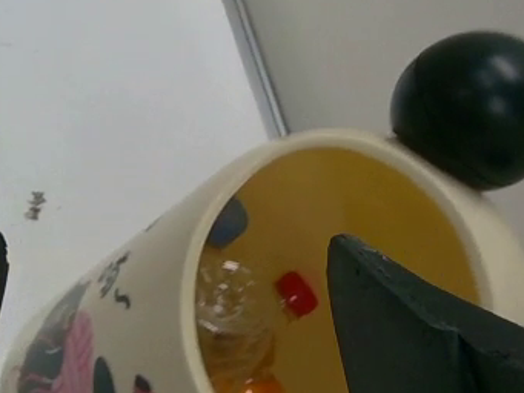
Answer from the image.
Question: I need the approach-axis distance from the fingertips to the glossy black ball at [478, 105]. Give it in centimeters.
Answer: Approximately 9.7 cm

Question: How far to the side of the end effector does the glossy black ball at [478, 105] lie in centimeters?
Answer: Right 12.3 cm

